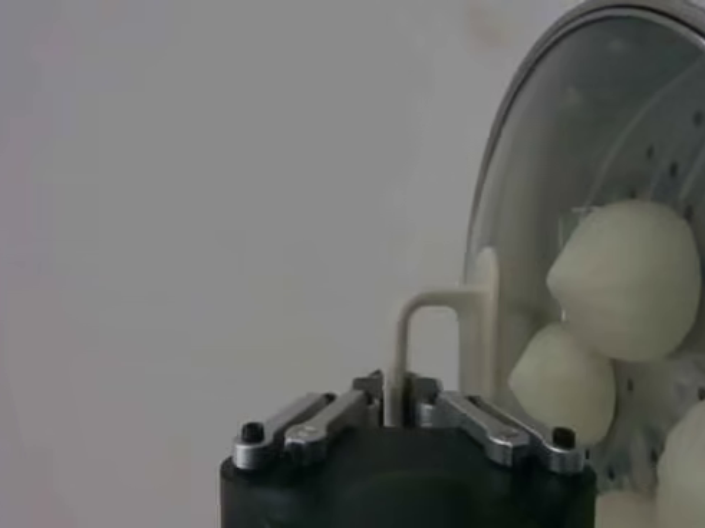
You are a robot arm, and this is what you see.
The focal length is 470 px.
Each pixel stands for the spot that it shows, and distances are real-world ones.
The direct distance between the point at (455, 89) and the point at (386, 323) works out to 11.0 inches.
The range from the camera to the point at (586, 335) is 8.7 inches.
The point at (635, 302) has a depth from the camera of 7.5 inches.
